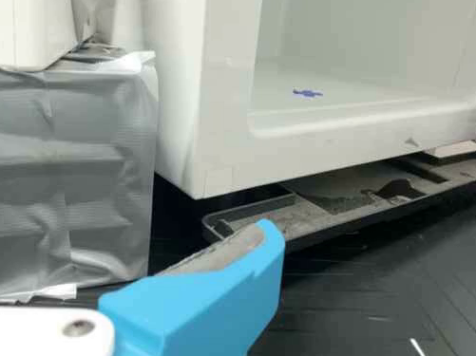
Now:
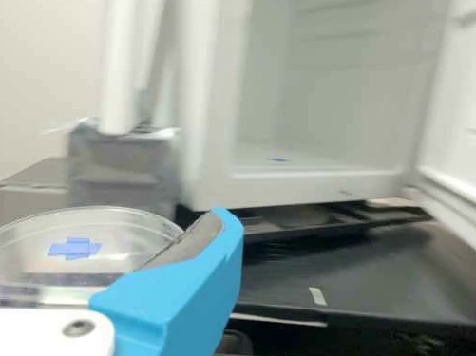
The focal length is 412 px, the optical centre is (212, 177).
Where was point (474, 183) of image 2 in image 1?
out of view
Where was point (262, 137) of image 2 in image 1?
[266, 57]
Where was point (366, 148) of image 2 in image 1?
[425, 70]
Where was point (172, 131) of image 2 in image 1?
[140, 58]
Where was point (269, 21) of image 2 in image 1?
out of view
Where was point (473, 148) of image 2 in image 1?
out of view
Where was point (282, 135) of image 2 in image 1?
[294, 53]
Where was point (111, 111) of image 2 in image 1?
[7, 18]
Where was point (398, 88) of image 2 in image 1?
out of view
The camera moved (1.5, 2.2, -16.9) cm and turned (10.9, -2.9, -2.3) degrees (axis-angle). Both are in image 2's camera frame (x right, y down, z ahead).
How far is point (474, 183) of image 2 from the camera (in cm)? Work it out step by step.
Same point in image 1: out of view, so can't triangulate
Depth ≈ 37.7 cm
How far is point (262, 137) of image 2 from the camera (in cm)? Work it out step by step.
Same point in image 1: (266, 57)
Lens distortion: small
Corrected for the turn = (266, 57) rotated by (-10.9, 2.9, 2.3) degrees = (288, 140)
Parallax in x = 288 - 262 = 26 px
Pixels from centre = 288 - 212 = 76 px
Depth = (focal length × move right - pixels from centre × move ahead) / parallax = (412 × 1.5 - 76 × (-16.9)) / 26 = (618 - (-1284.4)) / 26 = 1902.4 / 26 = 73.2 cm
